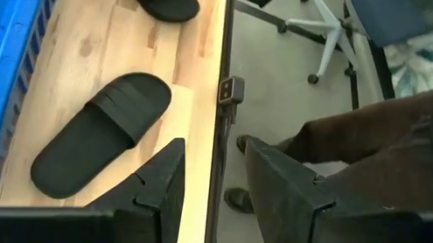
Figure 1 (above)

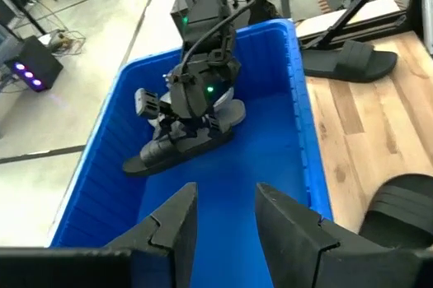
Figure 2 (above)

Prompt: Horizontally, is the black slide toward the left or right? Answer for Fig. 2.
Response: Right.

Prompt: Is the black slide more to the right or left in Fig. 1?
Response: Left.

